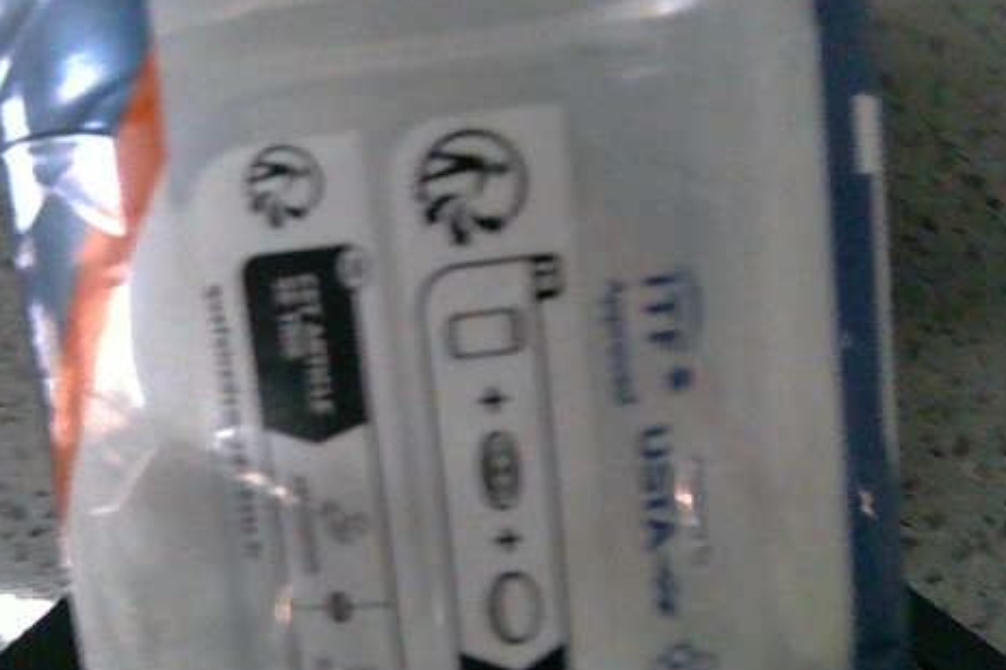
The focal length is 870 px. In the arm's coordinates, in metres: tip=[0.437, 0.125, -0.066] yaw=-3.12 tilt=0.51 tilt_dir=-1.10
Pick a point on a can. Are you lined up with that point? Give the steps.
Can: pixel (443, 146)
Going straight down, the gripper lands at: (465, 525)
Error right in the picture ~ 0.003 m
Error up in the picture ~ 0.039 m
Picture right, in the arm's axes = (cos(yaw), sin(yaw)) = (cos(-3.12), sin(-3.12)) = (-1.000, -0.022)
Picture up, in the arm's axes = (-sin(yaw), cos(yaw)) = (0.022, -1.000)
Move = error right * picture right + error up * picture up = 0.003 * (-1.000, -0.022) + 0.039 * (0.022, -1.000) = (-0.002, -0.039) m
Goal = tip + move = (0.437, 0.125) + (-0.002, -0.039) = (0.435, 0.086) m
Distance to move = sqrt((-0.002)**2 + (-0.039)**2) = 0.039 m
Lined up (within 0.02 m)? 0.039 >= 0.02, so no
